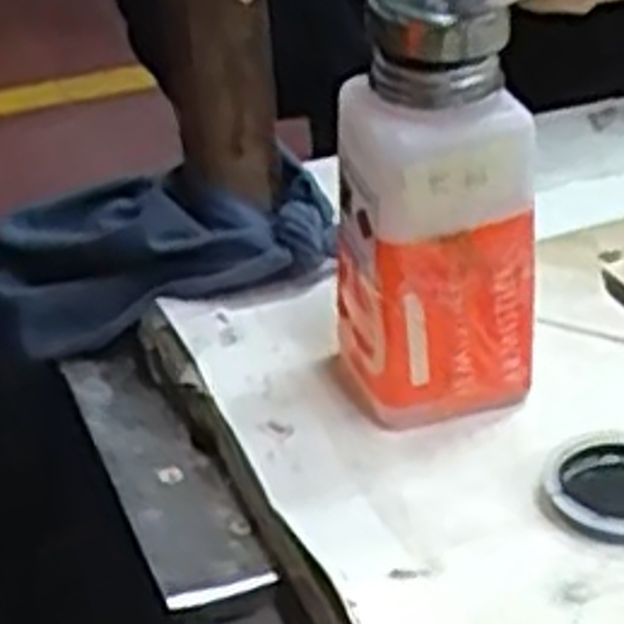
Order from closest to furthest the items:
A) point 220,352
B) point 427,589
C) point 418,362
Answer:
1. point 427,589
2. point 418,362
3. point 220,352

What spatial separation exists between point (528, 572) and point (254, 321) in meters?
0.164

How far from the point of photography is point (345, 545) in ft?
1.328

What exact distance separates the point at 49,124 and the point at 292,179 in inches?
95.04

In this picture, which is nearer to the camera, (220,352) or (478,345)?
(478,345)

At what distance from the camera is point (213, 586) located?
16.71 inches

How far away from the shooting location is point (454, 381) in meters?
0.446

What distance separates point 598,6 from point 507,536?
286mm

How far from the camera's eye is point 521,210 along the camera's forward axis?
0.421m

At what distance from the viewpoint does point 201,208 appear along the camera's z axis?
0.531m

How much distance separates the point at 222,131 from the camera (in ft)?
1.703

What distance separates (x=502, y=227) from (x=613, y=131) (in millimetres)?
233

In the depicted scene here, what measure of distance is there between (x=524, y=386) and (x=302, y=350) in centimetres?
8.2

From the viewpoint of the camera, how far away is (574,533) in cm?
40.3

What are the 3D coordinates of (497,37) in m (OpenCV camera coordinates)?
(0.052, -0.077, 0.393)

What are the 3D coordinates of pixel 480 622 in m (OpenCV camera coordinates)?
(0.046, 0.084, 0.372)

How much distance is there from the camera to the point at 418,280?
423 millimetres

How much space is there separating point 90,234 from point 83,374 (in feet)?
0.197

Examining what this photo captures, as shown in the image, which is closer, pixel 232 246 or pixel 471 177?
pixel 471 177

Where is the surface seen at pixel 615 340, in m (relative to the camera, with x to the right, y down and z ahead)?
(0.110, 0.010, 0.495)

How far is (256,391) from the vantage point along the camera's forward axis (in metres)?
0.474

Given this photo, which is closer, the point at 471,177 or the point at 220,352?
the point at 471,177

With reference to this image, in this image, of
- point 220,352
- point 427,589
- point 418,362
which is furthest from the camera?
point 220,352
